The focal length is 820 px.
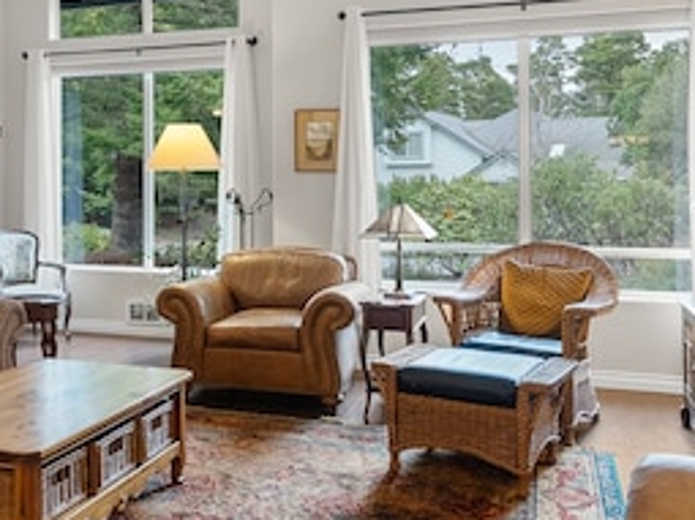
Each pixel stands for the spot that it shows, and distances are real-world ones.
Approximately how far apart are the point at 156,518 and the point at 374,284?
277cm

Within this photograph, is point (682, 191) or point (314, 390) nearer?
point (314, 390)

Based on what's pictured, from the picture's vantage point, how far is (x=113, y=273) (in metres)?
6.36

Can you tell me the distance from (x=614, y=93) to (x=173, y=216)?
323cm

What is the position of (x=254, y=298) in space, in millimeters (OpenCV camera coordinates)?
(-582, 221, 5000)

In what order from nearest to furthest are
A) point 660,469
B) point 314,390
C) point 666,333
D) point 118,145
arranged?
1. point 660,469
2. point 314,390
3. point 666,333
4. point 118,145

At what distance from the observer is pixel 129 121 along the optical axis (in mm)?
6332

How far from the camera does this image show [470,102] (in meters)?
5.44

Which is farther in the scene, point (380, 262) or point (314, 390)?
point (380, 262)

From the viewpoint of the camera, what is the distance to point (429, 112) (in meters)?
5.52

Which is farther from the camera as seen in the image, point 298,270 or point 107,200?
point 107,200

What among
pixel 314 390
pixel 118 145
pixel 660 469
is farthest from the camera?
pixel 118 145

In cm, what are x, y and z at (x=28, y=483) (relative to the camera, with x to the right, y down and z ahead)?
(-91, 63, 229)

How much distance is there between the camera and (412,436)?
350cm

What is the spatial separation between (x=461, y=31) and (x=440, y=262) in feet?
4.95

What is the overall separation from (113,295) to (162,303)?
6.74 ft

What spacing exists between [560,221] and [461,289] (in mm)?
995

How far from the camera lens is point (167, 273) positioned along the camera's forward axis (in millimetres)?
6270

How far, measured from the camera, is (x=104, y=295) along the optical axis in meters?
6.40

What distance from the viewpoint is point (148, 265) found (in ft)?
20.9

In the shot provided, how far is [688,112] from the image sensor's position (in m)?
5.08

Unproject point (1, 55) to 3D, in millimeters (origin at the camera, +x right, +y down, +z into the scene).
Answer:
(-2871, -1692, 6393)

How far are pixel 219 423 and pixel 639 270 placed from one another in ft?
9.03
